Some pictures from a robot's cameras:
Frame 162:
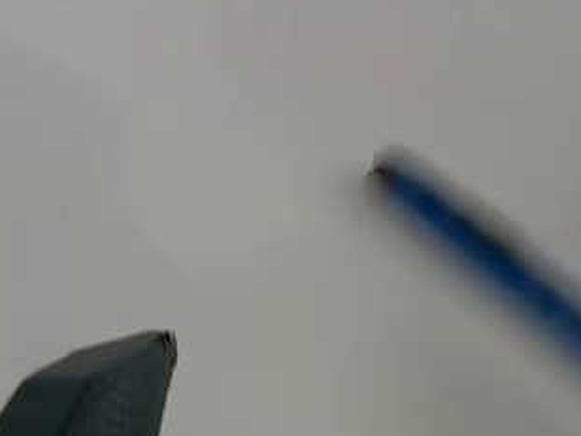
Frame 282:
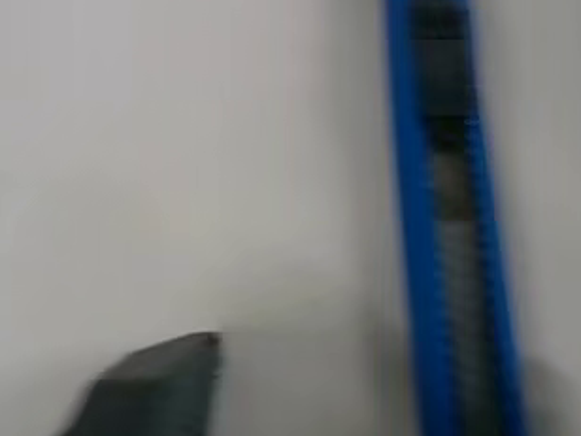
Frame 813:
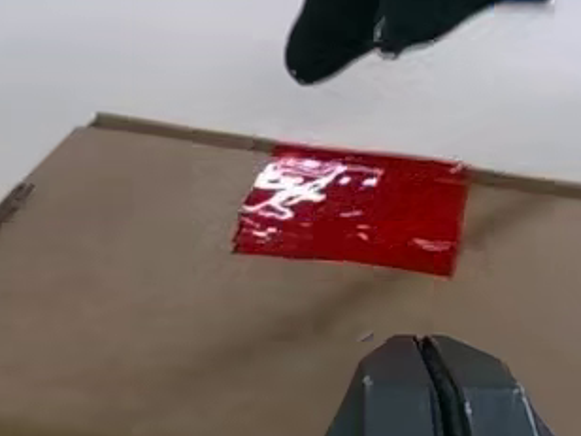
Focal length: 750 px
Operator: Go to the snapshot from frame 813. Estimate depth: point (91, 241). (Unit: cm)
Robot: 16.0
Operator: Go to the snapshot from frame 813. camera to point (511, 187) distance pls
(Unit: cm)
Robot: 17.4
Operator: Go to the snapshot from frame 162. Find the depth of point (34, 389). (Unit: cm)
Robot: 7.4
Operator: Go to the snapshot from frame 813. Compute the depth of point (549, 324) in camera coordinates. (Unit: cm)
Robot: 13.5
